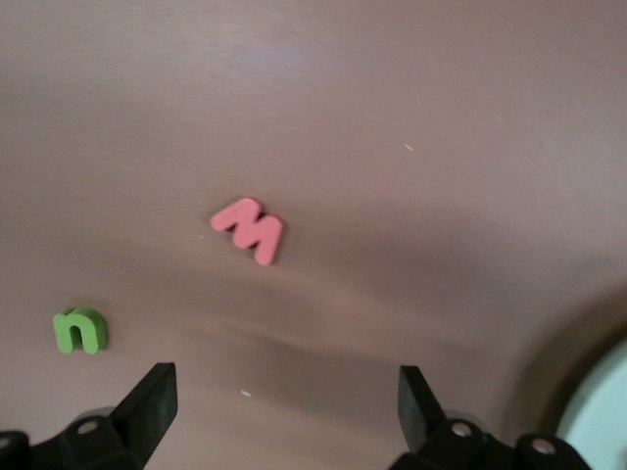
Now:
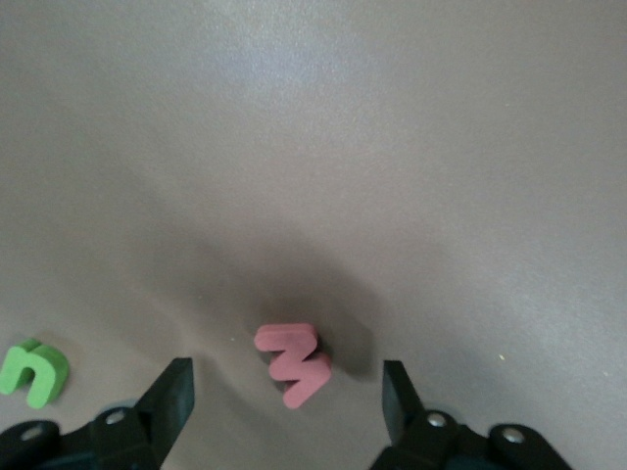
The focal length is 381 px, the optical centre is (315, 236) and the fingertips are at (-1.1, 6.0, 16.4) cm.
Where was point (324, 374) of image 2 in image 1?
[277, 226]
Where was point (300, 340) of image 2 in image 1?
[244, 209]
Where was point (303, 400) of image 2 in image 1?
[271, 255]
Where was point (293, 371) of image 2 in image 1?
[251, 235]
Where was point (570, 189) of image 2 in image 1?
out of view
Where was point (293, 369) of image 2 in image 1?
[251, 234]
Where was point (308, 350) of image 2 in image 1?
[254, 214]
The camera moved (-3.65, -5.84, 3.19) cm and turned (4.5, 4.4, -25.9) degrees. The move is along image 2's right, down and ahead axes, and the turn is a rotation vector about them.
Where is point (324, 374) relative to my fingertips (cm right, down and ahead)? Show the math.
Match in image 1: (277, 226)
Lens distortion: small
Corrected for the turn = (277, 226) rotated by (-4.5, -4.4, 25.9) degrees = (250, 233)
Parallax in y = 233 - 374 = -141 px
Pixels from centre = 233 - 236 = -3 px
Depth = (focal length * move down - pixels from centre * move ahead) / parallax = (381 * (-5.84) - (-3) * 3.19) / (-141) = (-2225.04 - (-9.57)) / (-141) = -2215.47 / (-141) = 15.7 cm
Right of the camera = (x - centre x) * depth / focal length = (324 - 315) * 15.7 / 381 = 0.4 cm
Down from the camera = (y - centre y) * depth / focal length = (374 - 236) * 15.7 / 381 = 5.7 cm
Offset = (right, down, depth) - fingertips = (0.4, 5.7, 15.7) - (-1.1, 6.0, 16.4) = (1.5, -0.3, -0.7) cm
Would closing now pinch that exact spot? yes
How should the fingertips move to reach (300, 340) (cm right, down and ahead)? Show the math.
Match in image 1: (244, 209)
Lens distortion: small
Corrected for the turn = (244, 209) rotated by (-4.5, -4.4, 25.9) degrees = (227, 203)
Parallax in y = 203 - 340 = -137 px
Pixels from centre = 203 - 236 = -33 px
Depth = (focal length * move down - pixels from centre * move ahead) / parallax = (381 * (-5.84) - (-33) * 3.19) / (-137) = (-2225.04 - (-105.27)) / (-137) = -2119.77 / (-137) = 15.5 cm
Right of the camera = (x - centre x) * depth / focal length = (300 - 315) * 15.5 / 381 = -0.6 cm
Down from the camera = (y - centre y) * depth / focal length = (340 - 236) * 15.5 / 381 = 4.2 cm
Offset = (right, down, depth) - fingertips = (-0.6, 4.2, 15.5) - (-1.1, 6.0, 16.4) = (0.5, -1.8, -0.9) cm
Would closing now pinch that exact spot? no
